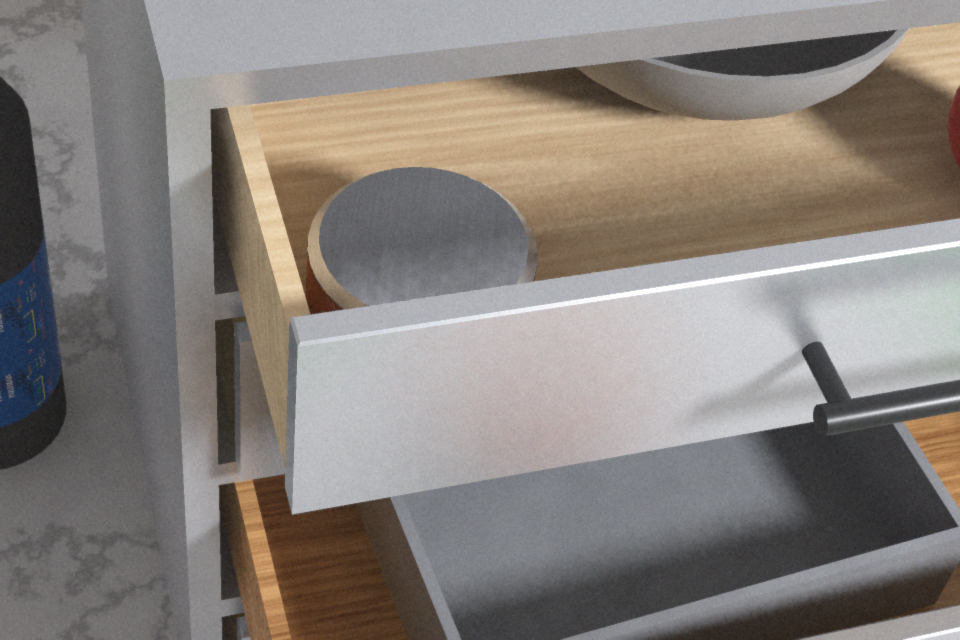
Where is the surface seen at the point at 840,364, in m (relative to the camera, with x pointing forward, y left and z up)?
(0.618, -0.129, -0.016)

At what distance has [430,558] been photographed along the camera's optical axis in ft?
2.76

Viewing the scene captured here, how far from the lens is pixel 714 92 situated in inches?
26.82

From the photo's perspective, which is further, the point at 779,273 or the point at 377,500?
the point at 377,500

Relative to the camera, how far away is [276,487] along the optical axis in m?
0.86

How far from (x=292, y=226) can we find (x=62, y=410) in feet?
1.30

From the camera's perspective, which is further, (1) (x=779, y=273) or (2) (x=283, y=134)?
(2) (x=283, y=134)

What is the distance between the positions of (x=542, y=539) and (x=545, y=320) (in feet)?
1.07

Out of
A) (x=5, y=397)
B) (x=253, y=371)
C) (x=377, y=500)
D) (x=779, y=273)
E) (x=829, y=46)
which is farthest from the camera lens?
(x=5, y=397)

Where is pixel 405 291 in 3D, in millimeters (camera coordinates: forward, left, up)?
(616, 27, 10)

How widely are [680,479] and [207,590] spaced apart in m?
0.25

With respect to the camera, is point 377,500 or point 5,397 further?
point 5,397

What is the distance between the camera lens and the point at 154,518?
98.8cm

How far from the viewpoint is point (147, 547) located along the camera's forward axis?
3.224 ft

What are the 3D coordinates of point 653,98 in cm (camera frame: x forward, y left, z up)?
(69.7, -7.0, 8.9)

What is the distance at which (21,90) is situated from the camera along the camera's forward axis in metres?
1.22

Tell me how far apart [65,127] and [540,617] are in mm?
559

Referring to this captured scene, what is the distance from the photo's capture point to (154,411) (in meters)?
0.85

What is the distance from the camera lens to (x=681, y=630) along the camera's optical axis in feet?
2.54

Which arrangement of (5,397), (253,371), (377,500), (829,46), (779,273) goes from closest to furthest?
(779,273) → (253,371) → (829,46) → (377,500) → (5,397)

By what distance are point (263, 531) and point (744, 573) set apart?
24.8 cm

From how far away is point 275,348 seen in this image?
0.59 meters

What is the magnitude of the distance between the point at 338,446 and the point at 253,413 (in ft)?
0.45
